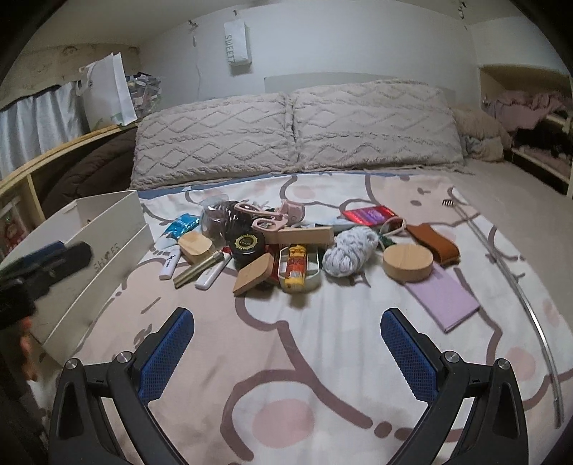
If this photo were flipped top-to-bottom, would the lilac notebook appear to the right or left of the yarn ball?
right
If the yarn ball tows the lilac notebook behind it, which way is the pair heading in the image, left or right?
left
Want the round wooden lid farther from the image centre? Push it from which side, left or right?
left
